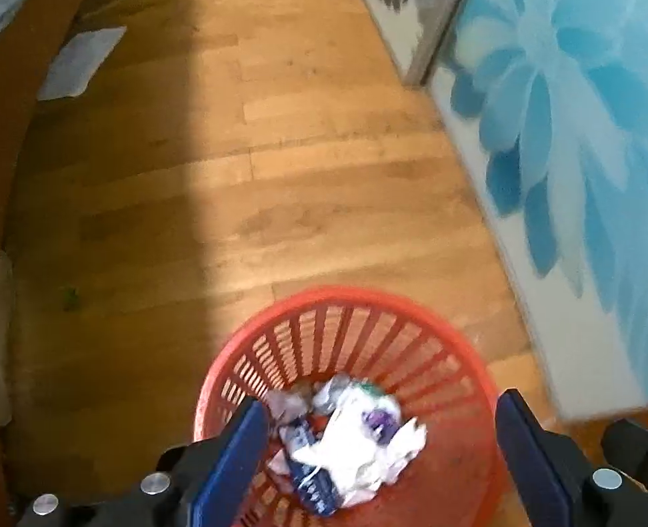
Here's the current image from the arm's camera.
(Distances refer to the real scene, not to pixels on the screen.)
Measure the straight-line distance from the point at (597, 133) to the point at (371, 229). 15.6 inches.
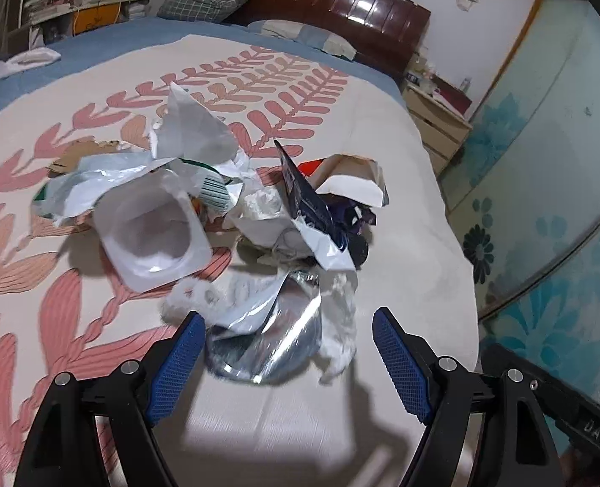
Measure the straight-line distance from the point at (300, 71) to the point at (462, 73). 63.5 inches.
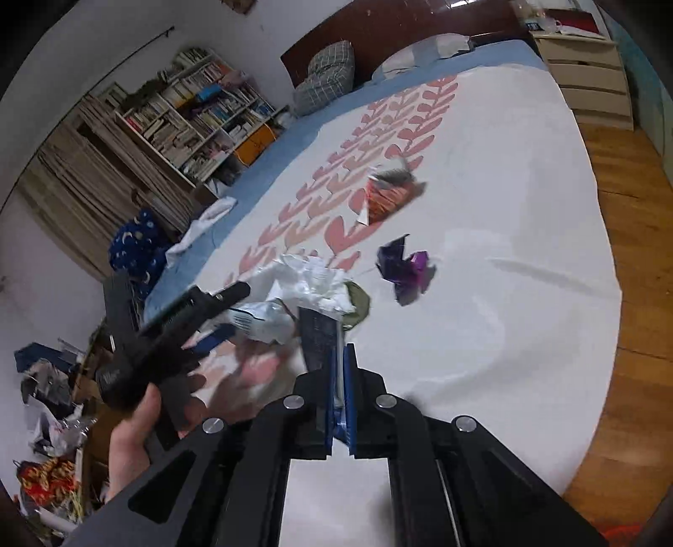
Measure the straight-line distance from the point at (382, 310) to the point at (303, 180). 20.4 inches.
